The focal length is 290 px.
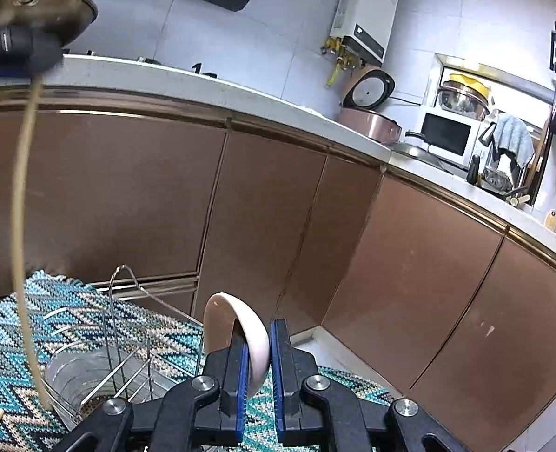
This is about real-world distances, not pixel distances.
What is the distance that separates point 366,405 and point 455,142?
1416mm

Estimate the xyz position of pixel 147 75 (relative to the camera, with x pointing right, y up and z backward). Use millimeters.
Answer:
(-184, 224, -344)

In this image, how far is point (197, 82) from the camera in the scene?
401 millimetres

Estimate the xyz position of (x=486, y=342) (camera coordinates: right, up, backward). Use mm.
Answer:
(619, -320, -623)

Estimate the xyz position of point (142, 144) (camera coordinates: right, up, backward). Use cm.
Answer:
(-20.5, 13.0, -39.6)

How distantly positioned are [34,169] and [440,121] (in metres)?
1.53

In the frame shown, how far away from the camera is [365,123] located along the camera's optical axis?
1.24 meters

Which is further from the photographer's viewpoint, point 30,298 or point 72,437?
point 30,298

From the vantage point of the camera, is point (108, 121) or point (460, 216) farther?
point (460, 216)

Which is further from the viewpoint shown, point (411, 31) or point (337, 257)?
point (411, 31)

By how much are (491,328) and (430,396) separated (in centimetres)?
31.4

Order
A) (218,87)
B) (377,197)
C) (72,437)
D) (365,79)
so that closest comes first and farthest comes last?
1. (72,437)
2. (218,87)
3. (377,197)
4. (365,79)

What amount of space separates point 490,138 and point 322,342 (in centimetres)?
105.2

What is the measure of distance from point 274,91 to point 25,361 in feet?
4.09

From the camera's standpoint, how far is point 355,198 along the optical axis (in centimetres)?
85.4

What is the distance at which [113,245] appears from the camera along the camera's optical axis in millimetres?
429

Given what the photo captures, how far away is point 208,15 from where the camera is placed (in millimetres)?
826

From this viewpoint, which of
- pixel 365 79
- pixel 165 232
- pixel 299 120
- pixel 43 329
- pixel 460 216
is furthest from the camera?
pixel 365 79

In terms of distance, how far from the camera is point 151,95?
0.37 meters

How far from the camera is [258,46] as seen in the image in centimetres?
101.6

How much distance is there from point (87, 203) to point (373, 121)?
120.6cm

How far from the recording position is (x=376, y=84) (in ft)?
4.23

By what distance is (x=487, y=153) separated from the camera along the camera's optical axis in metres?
1.00
